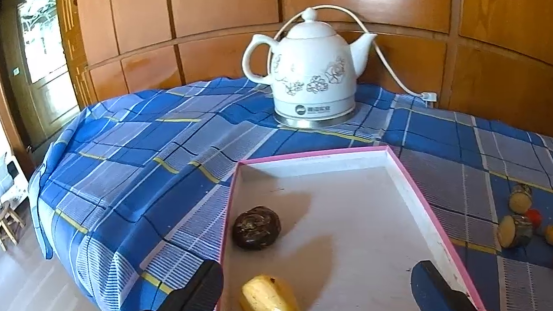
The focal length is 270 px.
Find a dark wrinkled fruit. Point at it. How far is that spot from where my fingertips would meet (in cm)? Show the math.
Where the fingertips would meet: pixel (315, 257), depth: about 13.1 cm
Dark wrinkled fruit: pixel (256, 227), depth: about 23.1 cm
Ahead = object depth - fingertip depth = 23.1 - 13.1 = 10.0 cm
Right of the fingertips: about -5.3 cm
Down from the fingertips: about 0.0 cm
Total distance = sqrt(ahead^2 + right^2 + down^2) = sqrt(10.0^2 + (-5.3)^2 + 0.0^2) = 11.3 cm
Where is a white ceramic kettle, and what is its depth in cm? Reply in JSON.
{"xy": [314, 75], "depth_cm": 38.2}
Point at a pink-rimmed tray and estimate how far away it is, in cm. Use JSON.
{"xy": [422, 206], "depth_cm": 24.1}
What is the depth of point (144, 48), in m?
0.696
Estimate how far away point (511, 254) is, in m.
0.219
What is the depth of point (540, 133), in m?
0.450
